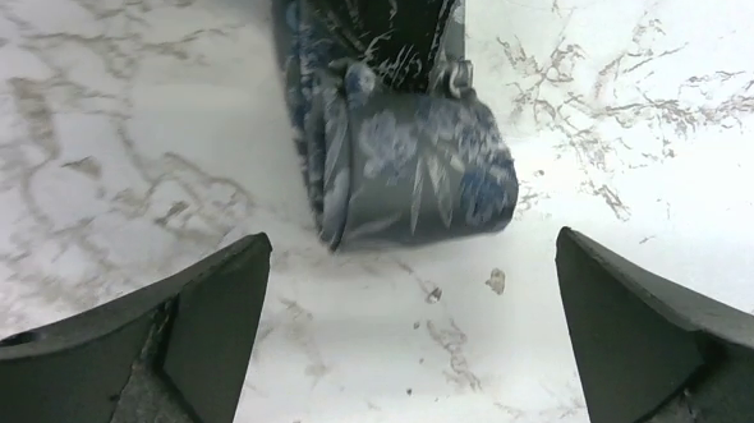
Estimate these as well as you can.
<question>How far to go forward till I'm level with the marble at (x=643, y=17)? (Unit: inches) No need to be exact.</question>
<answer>The marble at (x=643, y=17) is 3 in ahead.</answer>
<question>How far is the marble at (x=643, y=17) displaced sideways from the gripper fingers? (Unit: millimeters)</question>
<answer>82 mm right.</answer>
